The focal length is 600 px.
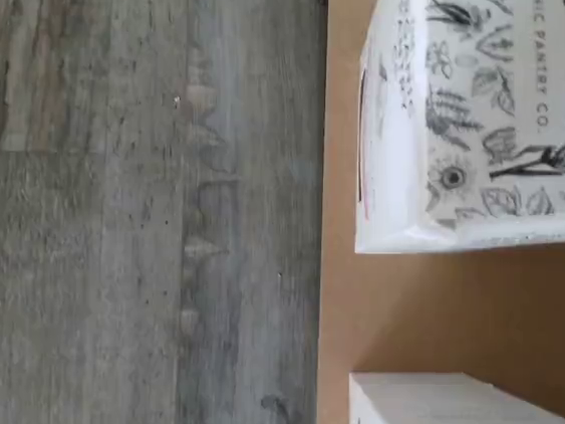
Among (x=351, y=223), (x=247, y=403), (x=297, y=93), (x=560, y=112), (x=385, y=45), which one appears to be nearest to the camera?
(x=560, y=112)

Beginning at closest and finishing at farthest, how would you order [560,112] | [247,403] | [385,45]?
[560,112]
[385,45]
[247,403]

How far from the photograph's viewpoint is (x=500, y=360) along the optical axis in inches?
13.38

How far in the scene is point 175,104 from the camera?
432mm

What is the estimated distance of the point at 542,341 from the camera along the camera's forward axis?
1.116ft

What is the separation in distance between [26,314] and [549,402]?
33.2 cm

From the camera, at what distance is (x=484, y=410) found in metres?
0.223

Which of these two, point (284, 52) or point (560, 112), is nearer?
point (560, 112)

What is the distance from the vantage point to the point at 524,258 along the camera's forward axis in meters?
0.346

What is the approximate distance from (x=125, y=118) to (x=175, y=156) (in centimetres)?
4.4

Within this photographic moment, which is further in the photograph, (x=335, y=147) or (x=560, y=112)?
(x=335, y=147)

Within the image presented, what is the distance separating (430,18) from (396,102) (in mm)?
39

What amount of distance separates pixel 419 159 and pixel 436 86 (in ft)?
0.069

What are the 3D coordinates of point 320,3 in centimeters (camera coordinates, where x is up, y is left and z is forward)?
(15.1, -2.8, 44.3)

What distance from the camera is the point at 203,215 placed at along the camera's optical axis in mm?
423

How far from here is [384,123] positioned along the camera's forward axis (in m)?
0.238

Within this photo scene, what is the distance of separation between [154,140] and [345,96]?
0.146m

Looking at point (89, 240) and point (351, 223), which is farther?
point (89, 240)

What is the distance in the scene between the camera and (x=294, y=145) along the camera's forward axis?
0.430 m

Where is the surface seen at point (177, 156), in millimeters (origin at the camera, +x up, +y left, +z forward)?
(39, 74, 427)

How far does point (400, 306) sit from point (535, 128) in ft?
0.636

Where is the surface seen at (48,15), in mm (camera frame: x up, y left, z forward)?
(139, 165, 439)

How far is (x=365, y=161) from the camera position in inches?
11.32
